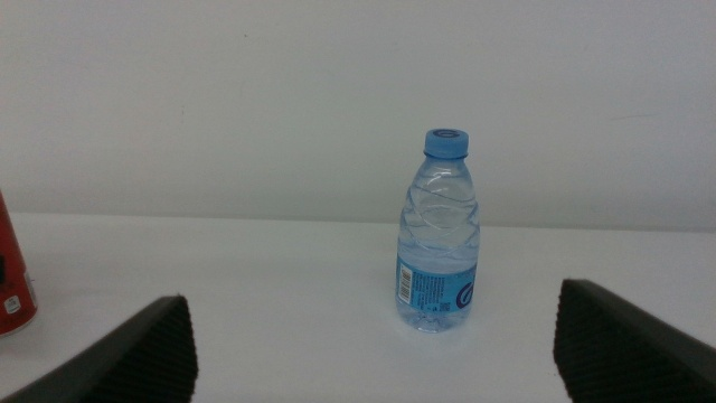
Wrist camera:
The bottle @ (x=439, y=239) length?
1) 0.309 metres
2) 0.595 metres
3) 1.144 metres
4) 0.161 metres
4
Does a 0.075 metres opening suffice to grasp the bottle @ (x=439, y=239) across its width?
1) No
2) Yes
2
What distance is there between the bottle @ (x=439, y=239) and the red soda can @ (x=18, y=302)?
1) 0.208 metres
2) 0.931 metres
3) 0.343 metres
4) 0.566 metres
3
